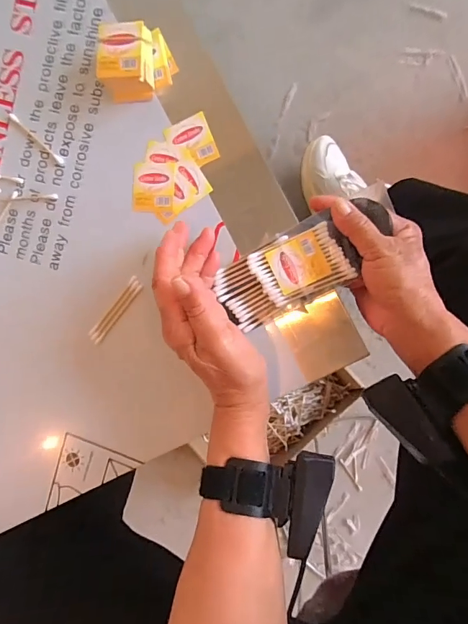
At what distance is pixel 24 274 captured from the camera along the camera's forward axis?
390mm

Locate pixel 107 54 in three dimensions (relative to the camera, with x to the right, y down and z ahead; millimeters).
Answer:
(-104, -213, 333)

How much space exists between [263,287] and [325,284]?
51 mm

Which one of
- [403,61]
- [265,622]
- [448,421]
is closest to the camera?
[265,622]

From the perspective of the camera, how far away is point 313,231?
0.334 metres

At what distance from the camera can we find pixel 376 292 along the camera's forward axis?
312 millimetres

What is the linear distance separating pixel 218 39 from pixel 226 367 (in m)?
0.789

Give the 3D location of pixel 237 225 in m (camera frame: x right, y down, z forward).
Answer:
(0.003, -0.075, 0.353)

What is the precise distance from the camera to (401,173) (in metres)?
0.762

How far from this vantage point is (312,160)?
695 mm

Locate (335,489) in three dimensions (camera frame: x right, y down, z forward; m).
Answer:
(0.196, 0.344, 0.782)

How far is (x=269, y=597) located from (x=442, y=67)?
86.9 cm

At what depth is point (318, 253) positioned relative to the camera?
0.334 m

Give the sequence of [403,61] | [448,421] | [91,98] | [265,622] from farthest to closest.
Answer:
[403,61] > [91,98] > [448,421] > [265,622]

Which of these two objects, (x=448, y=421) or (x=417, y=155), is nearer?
(x=448, y=421)

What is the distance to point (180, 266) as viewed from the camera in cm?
33.3

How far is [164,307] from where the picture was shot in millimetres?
295

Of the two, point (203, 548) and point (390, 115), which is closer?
point (203, 548)

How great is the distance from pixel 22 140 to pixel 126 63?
0.131 m

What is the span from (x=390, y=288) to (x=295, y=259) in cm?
8.0

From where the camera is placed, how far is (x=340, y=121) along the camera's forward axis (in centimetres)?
77.6

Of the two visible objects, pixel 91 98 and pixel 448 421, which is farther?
pixel 91 98

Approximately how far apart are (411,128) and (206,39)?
0.441 meters
